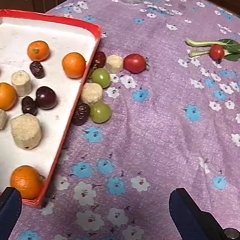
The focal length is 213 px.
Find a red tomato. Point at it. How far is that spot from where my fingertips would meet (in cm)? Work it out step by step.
Where the fingertips would meet: pixel (96, 190), depth ≈ 12.9 cm
Red tomato: pixel (134, 63), depth ≈ 29.6 cm
Ahead = object depth − fingertip depth = 29.6 − 12.9 = 16.7 cm
Right of the fingertips ≈ 5.8 cm
Down from the fingertips ≈ -13.6 cm
Total distance = √(ahead² + right² + down²) = √(16.7² + 5.8² + (-13.6)²) = 22.3 cm
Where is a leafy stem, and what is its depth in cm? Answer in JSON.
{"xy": [237, 48], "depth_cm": 37.3}
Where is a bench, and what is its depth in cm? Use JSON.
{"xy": [157, 136], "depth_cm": 25.7}
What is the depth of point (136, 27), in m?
0.388
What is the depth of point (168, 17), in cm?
42.8
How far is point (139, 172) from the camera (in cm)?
23.0
